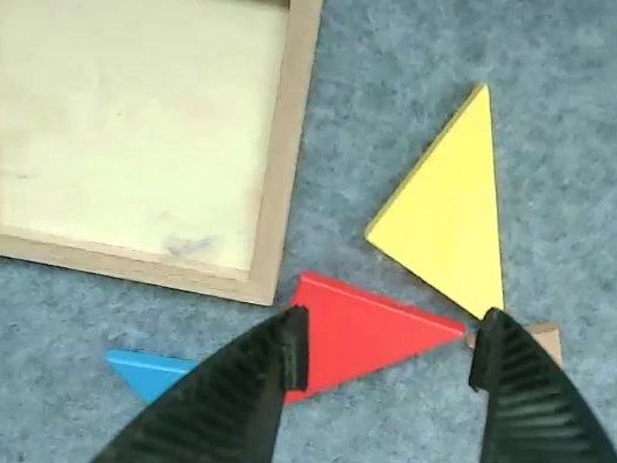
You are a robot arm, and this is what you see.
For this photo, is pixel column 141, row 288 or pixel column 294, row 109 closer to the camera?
pixel column 294, row 109
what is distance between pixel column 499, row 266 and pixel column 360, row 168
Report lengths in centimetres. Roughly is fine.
approx. 6 centimetres
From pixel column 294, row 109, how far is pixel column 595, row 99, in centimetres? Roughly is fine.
approx. 11 centimetres
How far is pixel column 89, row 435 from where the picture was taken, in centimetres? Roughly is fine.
approx. 24 centimetres
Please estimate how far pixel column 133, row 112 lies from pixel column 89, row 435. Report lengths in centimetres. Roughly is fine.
approx. 15 centimetres
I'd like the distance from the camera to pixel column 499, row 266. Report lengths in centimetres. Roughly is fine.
approx. 19 centimetres
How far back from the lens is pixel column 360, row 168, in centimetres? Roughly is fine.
approx. 19 centimetres
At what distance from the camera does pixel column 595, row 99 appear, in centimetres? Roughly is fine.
approx. 18 centimetres
